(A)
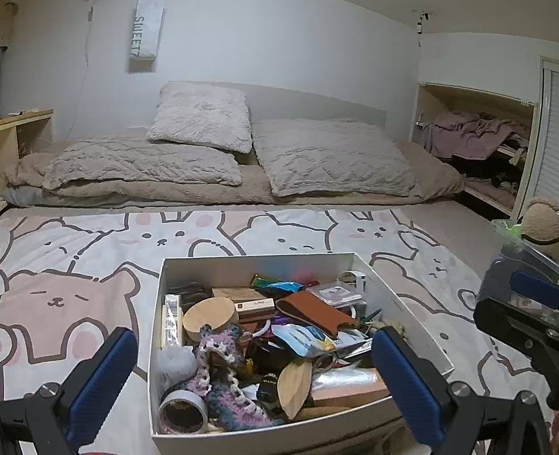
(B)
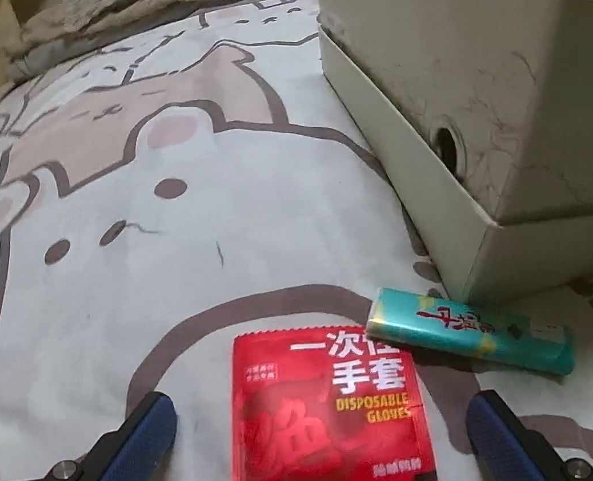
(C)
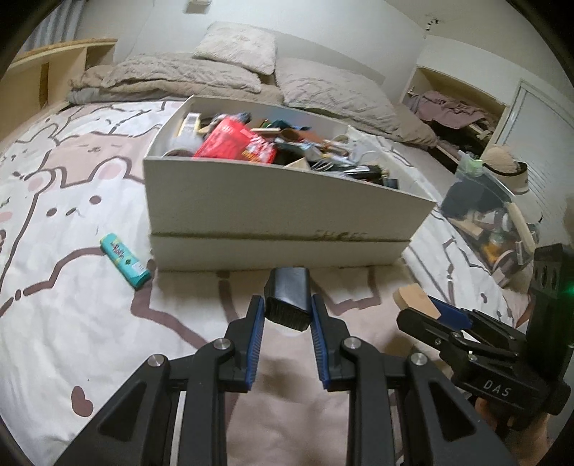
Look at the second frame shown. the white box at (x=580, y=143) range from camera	6.9 centimetres
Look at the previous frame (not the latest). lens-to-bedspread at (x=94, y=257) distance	16.6 centimetres
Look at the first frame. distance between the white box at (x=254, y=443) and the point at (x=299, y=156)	94.2 centimetres
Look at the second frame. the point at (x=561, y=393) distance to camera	9.0 centimetres
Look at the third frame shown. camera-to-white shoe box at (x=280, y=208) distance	17.5 centimetres
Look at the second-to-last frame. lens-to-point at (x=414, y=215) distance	15.4 centimetres
